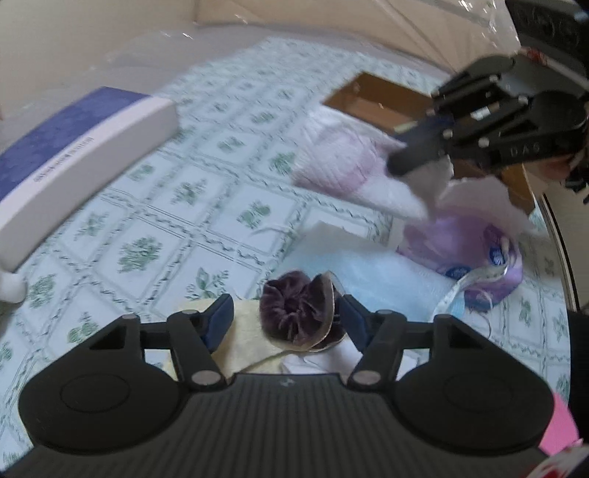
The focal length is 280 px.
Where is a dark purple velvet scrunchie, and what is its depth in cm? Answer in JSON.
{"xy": [293, 304], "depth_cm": 18.3}
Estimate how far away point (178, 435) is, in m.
0.038
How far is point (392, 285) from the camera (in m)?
0.216
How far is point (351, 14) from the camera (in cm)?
98.8
